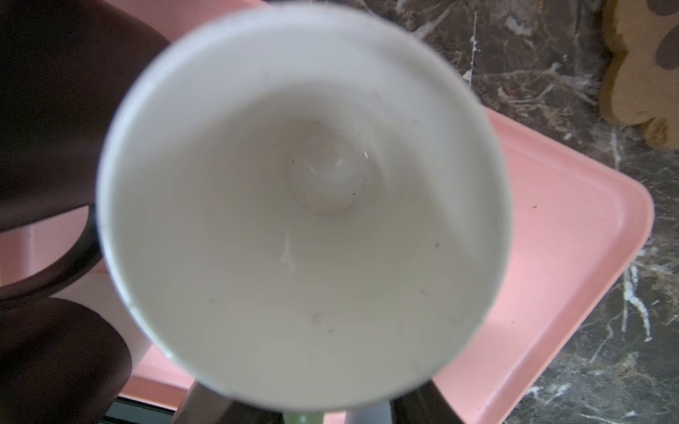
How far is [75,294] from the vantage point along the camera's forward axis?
0.142 m

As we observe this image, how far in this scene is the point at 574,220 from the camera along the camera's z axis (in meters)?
0.157

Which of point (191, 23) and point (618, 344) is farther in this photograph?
point (618, 344)

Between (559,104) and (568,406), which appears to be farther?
(568,406)

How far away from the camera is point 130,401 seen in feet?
0.668

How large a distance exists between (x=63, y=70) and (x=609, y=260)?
283 mm

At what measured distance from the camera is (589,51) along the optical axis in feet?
0.435

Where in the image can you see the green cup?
(305, 205)

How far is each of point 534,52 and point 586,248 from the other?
0.419 ft

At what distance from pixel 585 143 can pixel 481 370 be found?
0.172 metres

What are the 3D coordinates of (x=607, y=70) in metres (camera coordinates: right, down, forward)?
(0.153, -0.074, 0.135)

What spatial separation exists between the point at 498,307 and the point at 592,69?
0.151 meters

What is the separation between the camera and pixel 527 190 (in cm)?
15.1

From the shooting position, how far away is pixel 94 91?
0.075 metres

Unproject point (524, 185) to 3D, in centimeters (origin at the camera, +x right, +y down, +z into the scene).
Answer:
(11.7, -1.5, 15.0)

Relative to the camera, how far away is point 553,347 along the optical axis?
177mm

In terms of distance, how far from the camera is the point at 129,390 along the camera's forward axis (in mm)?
189

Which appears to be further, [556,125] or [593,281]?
[593,281]
